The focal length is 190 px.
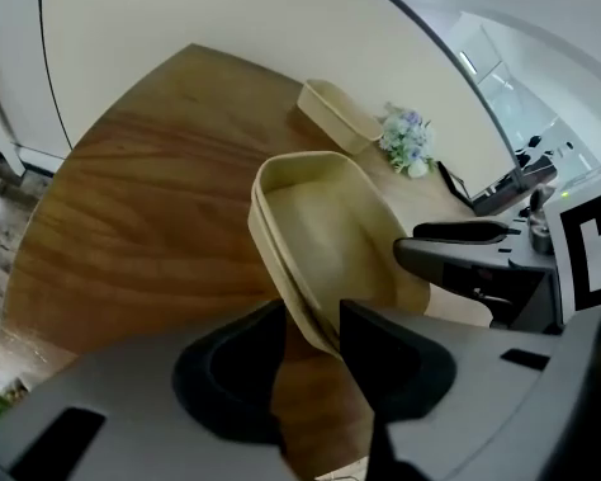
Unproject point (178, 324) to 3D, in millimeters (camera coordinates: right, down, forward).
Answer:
(-84, 60, 119)

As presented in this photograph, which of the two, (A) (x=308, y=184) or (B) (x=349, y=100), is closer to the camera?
(A) (x=308, y=184)

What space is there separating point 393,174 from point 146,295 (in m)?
0.414

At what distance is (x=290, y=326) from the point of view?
0.154 m

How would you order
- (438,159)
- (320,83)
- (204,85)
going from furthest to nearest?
(438,159) > (320,83) > (204,85)

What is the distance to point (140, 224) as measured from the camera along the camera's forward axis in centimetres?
12.8

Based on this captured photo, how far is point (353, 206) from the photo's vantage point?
0.174 metres

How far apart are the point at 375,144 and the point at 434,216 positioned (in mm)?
208

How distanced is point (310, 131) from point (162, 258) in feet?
0.870

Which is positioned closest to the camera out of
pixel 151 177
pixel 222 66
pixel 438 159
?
pixel 151 177

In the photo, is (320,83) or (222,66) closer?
(222,66)

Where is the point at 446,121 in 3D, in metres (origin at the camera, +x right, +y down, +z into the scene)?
(0.442, -0.341, 0.410)

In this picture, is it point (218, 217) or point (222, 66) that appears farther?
point (222, 66)

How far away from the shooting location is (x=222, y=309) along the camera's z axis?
0.137 metres

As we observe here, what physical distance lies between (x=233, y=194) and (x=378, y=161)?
0.294 metres

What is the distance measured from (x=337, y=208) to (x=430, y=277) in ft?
0.314

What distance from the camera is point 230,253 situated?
0.154 metres

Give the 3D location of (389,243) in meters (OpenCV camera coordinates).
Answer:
(0.082, 0.004, 0.166)

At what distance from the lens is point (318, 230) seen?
154 mm

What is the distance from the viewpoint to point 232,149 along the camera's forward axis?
0.632 ft

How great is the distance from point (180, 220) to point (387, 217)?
0.185 meters

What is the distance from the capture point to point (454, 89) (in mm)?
319

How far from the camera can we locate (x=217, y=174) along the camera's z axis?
0.174 m
